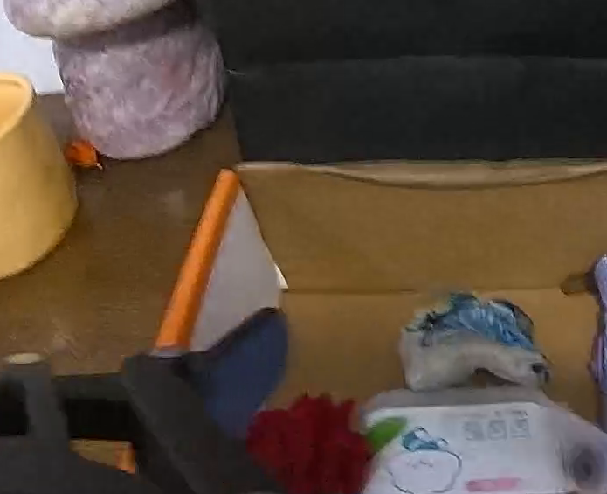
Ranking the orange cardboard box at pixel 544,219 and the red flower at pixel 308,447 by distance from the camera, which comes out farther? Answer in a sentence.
The orange cardboard box is further.

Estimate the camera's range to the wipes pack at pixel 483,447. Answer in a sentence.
That's 187 millimetres.

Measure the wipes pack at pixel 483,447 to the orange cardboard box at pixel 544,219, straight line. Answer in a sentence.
It comes to 107 millimetres.

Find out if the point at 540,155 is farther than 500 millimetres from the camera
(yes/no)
No

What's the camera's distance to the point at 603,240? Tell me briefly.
Around 256 millimetres.

